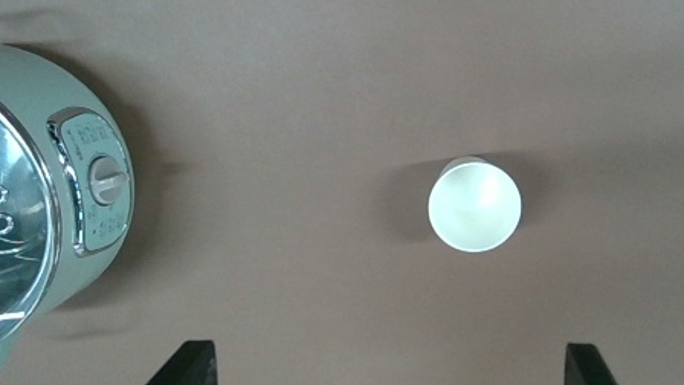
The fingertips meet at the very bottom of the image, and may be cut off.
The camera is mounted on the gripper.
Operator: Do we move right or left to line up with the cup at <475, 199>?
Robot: Right.
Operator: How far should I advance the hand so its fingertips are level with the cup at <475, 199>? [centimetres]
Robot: About 33.9 centimetres.
